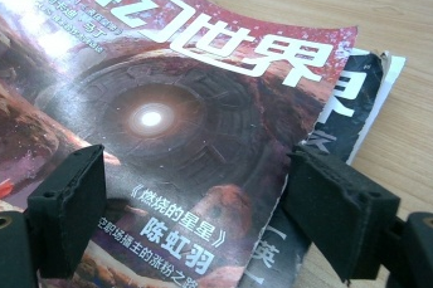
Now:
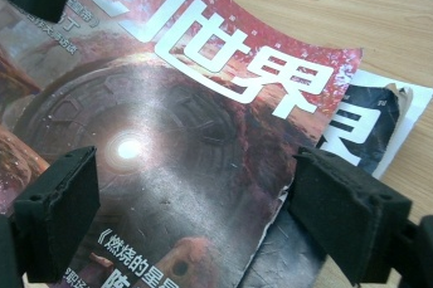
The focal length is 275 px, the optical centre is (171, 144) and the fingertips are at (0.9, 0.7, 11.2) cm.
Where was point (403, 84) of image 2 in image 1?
[382, 50]
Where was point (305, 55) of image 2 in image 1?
[306, 37]
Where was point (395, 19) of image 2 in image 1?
[364, 9]
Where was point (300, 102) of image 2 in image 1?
[306, 73]
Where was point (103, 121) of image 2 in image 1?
[126, 98]
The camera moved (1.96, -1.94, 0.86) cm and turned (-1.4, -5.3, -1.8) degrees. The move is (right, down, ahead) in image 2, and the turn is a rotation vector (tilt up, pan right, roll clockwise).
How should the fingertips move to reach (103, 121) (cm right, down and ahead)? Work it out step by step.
In image 1: (126, 98)
Lens distortion: small
Without the rotation = (126, 98) rotated by (1.4, 5.3, 1.8) degrees = (153, 91)
Parallax in x = 153 − 103 = 50 px
Pixels from centre = 153 − 171 = -18 px
Depth = (focal length × move right − pixels from centre × move ahead) ÷ parallax = (275 × 1.96 − (-18) × 0.86) ÷ 50 = (539 − (-15.48)) ÷ 50 = 554.48 ÷ 50 = 11.1 cm
Right of the camera = (x − centre x) × depth ÷ focal length = (103 − 171) × 11.1 ÷ 275 = -2.7 cm
Down from the camera = (y − centre y) × depth ÷ focal length = (121 − 144) × 11.1 ÷ 275 = -0.9 cm
From the fingertips = (right, down, depth) − fingertips = (-2.7, -0.9, 11.1) − (0.9, 0.7, 11.2) = (-3.6, -1.6, -0.1) cm
Between the fingers? maybe
